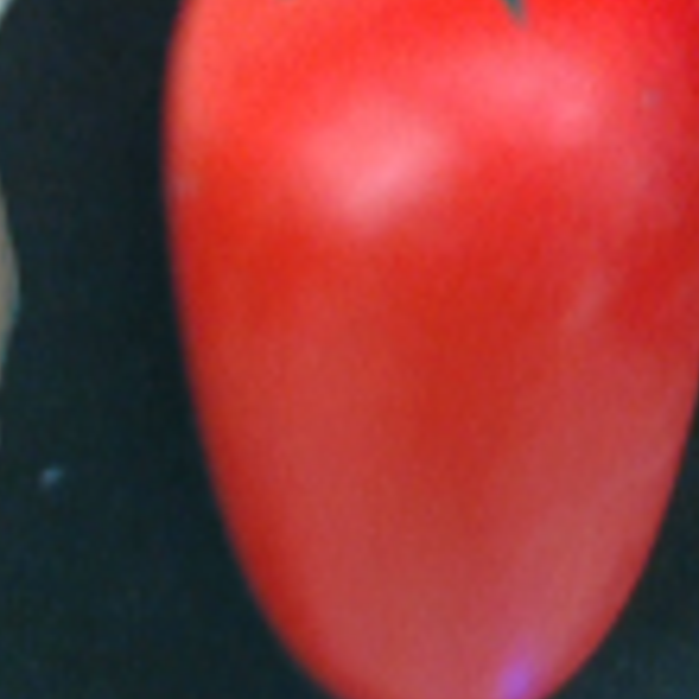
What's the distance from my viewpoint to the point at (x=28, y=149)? About 9.1cm.
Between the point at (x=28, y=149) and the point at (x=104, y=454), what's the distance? About 3.3cm.
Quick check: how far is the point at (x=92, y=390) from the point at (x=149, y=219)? About 2.1cm.
